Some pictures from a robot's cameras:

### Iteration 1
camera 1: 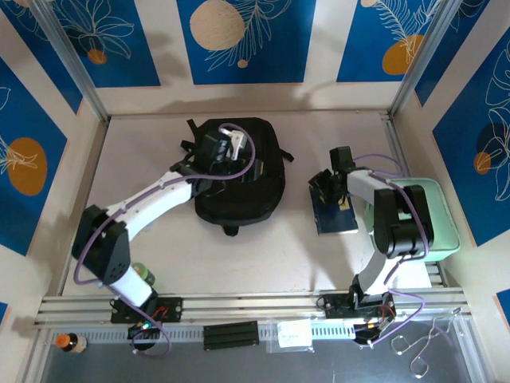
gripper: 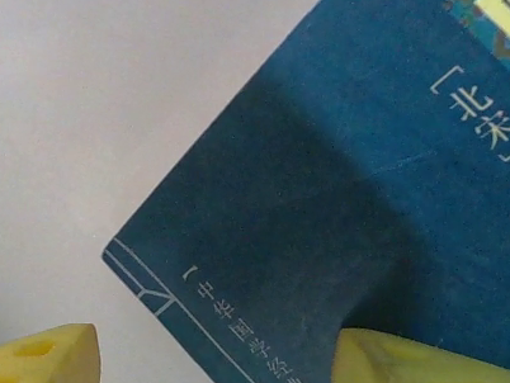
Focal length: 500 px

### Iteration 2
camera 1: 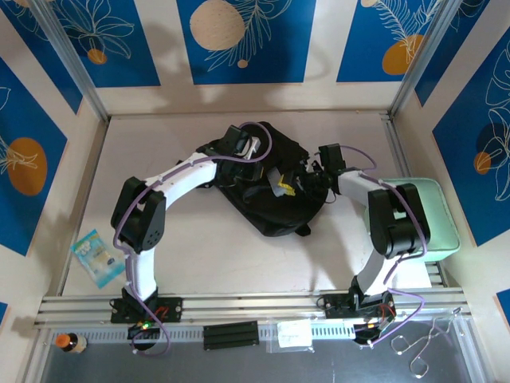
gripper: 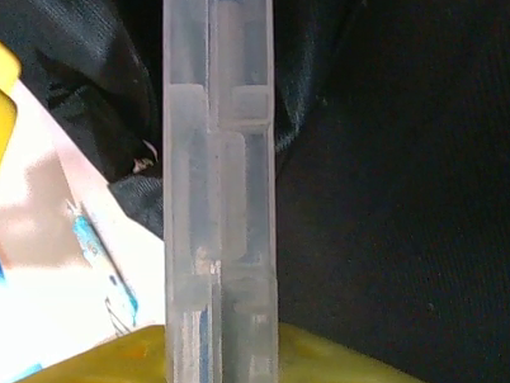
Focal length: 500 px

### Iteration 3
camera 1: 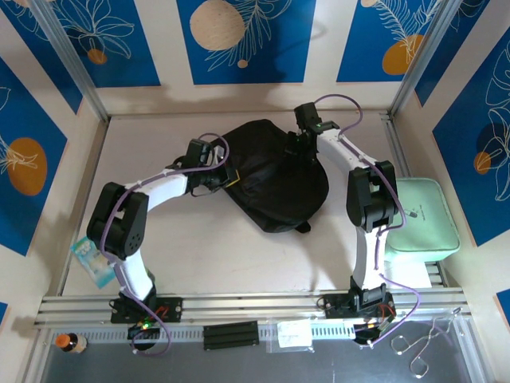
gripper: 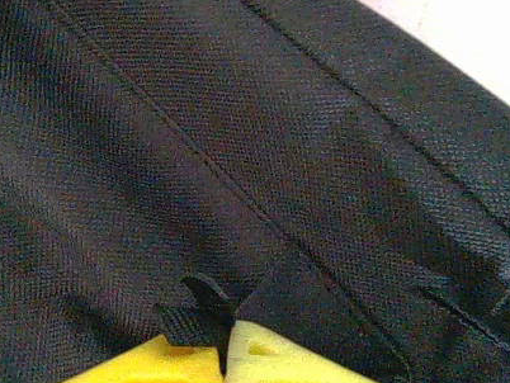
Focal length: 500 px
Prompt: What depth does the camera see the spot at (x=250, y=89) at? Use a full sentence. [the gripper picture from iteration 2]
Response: The spot at (x=250, y=89) appears at a camera distance of 3.0 inches.

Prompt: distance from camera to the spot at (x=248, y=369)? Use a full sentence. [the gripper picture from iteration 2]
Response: The camera sees the spot at (x=248, y=369) at a depth of 2.8 inches.

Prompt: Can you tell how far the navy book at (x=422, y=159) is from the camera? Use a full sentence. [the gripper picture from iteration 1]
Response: Along the camera's viewing axis, the navy book at (x=422, y=159) is 3.1 inches out.

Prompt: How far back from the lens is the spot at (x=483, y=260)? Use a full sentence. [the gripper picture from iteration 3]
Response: Measured from the camera, the spot at (x=483, y=260) is 4.6 inches away.

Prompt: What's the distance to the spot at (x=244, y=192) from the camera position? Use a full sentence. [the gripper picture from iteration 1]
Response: The distance from the camera to the spot at (x=244, y=192) is 3.7 inches.

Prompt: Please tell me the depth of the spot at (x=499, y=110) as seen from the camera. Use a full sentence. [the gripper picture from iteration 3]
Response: The spot at (x=499, y=110) appears at a camera distance of 4.7 inches.

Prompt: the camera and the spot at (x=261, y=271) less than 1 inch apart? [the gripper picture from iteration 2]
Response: no

